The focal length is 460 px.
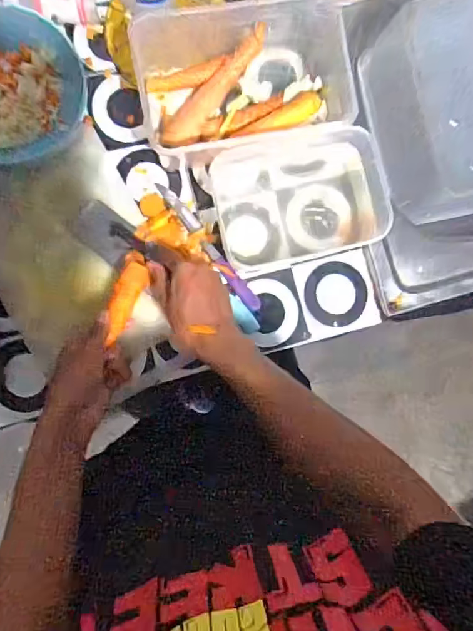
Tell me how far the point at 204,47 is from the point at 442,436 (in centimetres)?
134.5

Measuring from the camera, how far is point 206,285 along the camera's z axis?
1.661 feet

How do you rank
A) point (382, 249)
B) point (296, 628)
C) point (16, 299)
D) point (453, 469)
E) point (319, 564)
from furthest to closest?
point (453, 469), point (382, 249), point (16, 299), point (319, 564), point (296, 628)

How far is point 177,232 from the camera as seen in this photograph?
576 mm

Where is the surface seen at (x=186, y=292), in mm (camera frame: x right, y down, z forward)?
(-53, -25, 481)

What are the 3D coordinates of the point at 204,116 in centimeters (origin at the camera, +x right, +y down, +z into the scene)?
(-3.9, -24.6, 56.9)

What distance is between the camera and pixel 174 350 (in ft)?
1.90

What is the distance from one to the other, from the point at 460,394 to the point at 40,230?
1.37 metres

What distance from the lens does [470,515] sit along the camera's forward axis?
57.52 inches

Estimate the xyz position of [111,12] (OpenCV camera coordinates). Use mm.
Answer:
(-156, -380, 575)

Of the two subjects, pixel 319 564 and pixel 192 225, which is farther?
pixel 192 225

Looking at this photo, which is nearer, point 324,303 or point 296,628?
point 296,628

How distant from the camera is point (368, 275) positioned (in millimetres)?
612

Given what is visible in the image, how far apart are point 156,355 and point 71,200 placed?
0.708 feet

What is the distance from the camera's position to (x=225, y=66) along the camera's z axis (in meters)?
0.55

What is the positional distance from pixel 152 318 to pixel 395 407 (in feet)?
3.65

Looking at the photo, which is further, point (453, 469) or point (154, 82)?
point (453, 469)

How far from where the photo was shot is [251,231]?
582 millimetres

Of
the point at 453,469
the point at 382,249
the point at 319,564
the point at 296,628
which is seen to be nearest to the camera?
the point at 296,628

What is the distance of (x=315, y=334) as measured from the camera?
60.3 centimetres

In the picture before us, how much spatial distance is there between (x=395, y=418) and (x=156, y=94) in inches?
49.64

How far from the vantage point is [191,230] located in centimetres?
57.9

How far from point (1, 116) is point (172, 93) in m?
0.20
